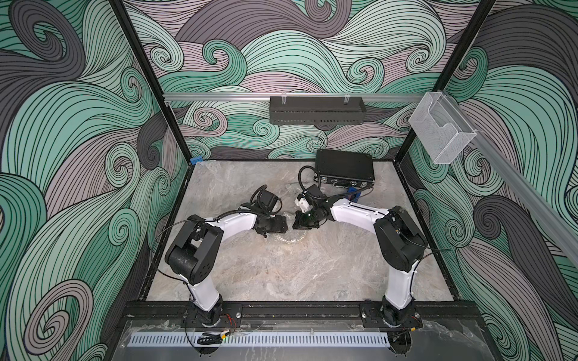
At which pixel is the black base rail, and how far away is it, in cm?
(182, 309), 76.0 cm
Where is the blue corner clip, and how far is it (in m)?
(194, 160), 1.245 m
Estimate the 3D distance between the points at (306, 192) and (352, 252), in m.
0.350
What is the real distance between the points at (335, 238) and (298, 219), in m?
0.229
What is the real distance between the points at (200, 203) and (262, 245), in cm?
37.7
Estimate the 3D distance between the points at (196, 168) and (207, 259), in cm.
83.4
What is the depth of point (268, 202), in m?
0.766
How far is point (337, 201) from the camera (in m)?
0.696
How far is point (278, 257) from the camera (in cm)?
88.9
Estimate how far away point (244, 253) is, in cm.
89.8
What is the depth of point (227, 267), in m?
0.859
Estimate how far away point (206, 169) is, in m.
1.198
